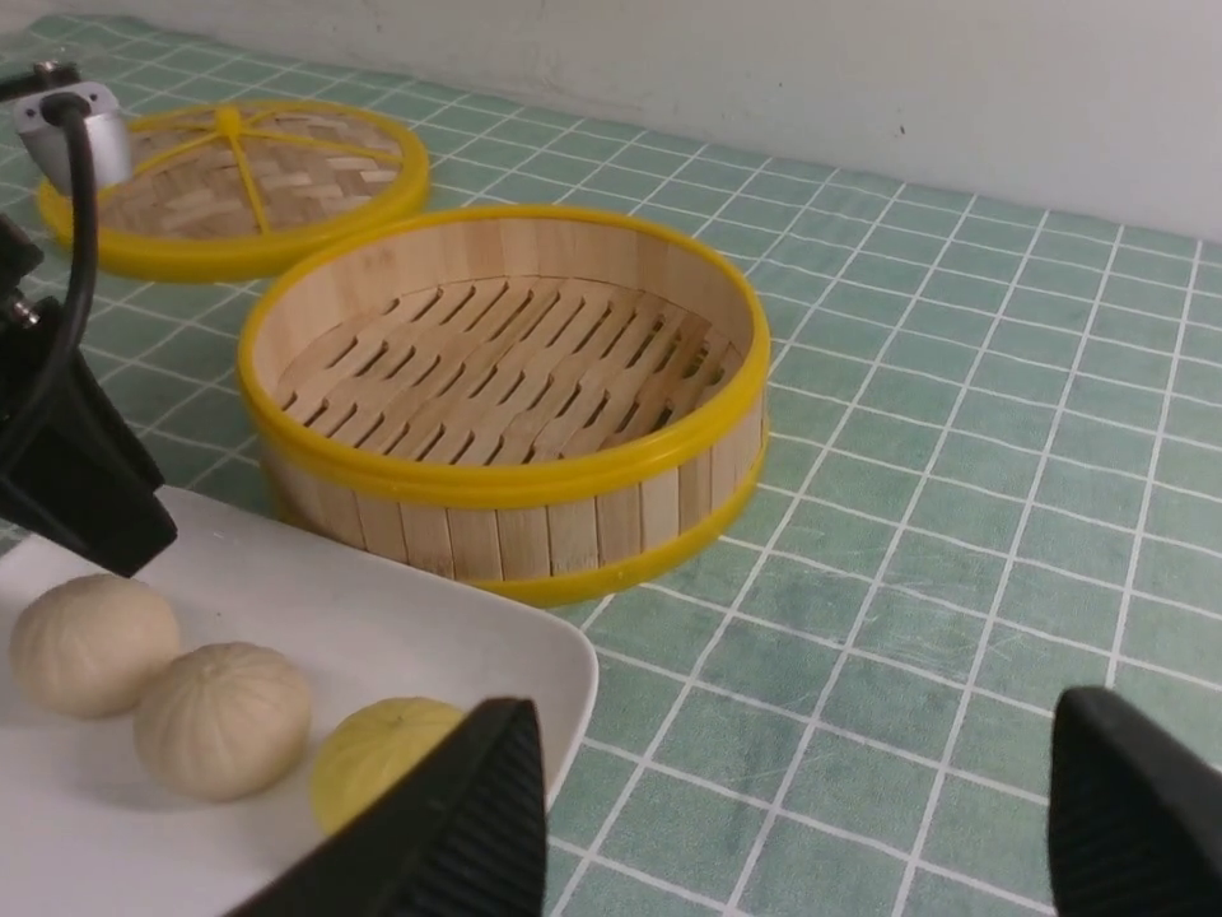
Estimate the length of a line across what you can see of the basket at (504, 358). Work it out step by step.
Real size ≈ 20.5 cm
Edges: (245, 398), (764, 412)
Size in the image = √((764 - 245)² + (412 - 398)²) = 519 px
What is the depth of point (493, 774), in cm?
9.8
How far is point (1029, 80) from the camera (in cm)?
71.8
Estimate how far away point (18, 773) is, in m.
0.381
